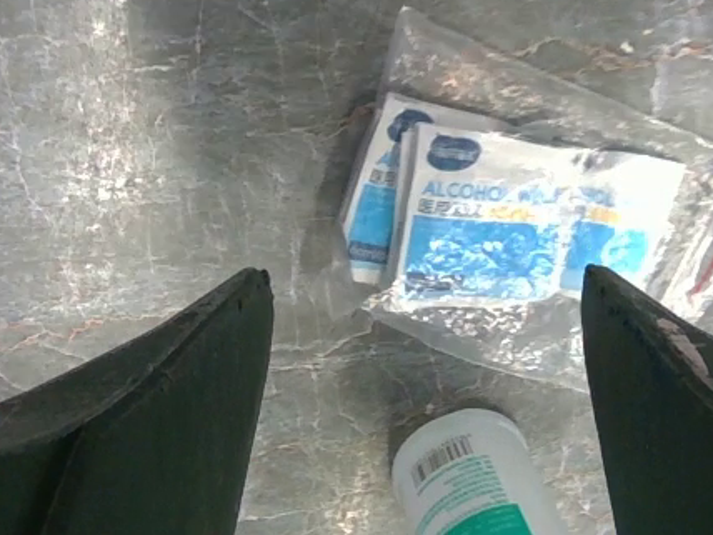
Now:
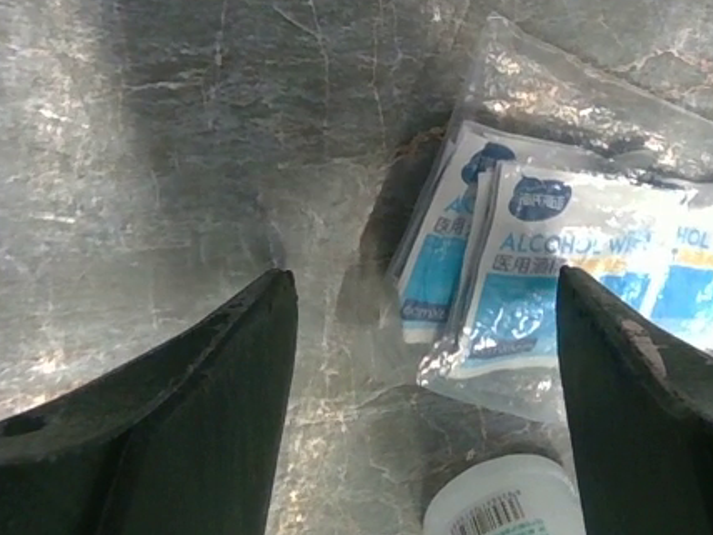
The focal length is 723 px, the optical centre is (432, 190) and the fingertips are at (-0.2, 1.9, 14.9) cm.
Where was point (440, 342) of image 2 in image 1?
[383, 282]
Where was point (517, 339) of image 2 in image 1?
[445, 274]
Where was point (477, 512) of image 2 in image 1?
[433, 452]
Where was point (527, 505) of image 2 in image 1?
[475, 444]
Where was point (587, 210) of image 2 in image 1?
[496, 164]
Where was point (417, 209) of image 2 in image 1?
[355, 164]
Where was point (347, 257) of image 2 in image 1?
[306, 213]
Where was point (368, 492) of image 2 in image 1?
[340, 442]
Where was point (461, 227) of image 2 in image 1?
[392, 179]
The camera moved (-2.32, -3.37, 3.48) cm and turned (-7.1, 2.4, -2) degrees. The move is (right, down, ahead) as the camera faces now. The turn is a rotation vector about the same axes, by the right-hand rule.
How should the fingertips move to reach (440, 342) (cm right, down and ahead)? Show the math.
Same point in image 1: (383, 282)
Lens distortion: small
Without the rotation = (383, 282) rotated by (7.1, -2.4, 2) degrees = (351, 190)
Disparity in y = 190 − 342 = -152 px
Pixels from centre = 190 − 190 = 0 px
Depth = (focal length × move down − pixels from centre × move ahead) / disparity = (723 × (-3.37) − 0 × 3.48) / (-152) = (-2436.51 − 0) / (-152) = -2436.51 / (-152) = 16.0 cm
Right of the camera = (x − centre x) × depth / focal length = (440 − 432) × 16.0 / 723 = 0.2 cm
Down from the camera = (y − centre y) × depth / focal length = (342 − 190) × 16.0 / 723 = 3.4 cm
From the fingertips = (right, down, depth) − fingertips = (0.2, 3.4, 16.0) − (-0.2, 1.9, 14.9) = (0.4, 1.5, 1.1) cm
Between the fingers? no
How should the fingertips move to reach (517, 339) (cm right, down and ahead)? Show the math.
Same point in image 1: (445, 274)
Lens distortion: small
Without the rotation = (445, 274) rotated by (7.1, -2.4, 2) degrees = (413, 184)
Disparity in y = 184 − 339 = -155 px
Pixels from centre = 184 − 190 = -6 px
Depth = (focal length × move down − pixels from centre × move ahead) / disparity = (723 × (-3.37) − (-6) × 3.48) / (-155) = (-2436.51 − (-20.88)) / (-155) = -2415.63 / (-155) = 15.6 cm
Right of the camera = (x − centre x) × depth / focal length = (517 − 432) × 15.6 / 723 = 1.8 cm
Down from the camera = (y − centre y) × depth / focal length = (339 − 190) × 15.6 / 723 = 3.2 cm
From the fingertips = (right, down, depth) − fingertips = (1.8, 3.2, 15.6) − (-0.2, 1.9, 14.9) = (2.0, 1.3, 0.7) cm
Between the fingers? maybe
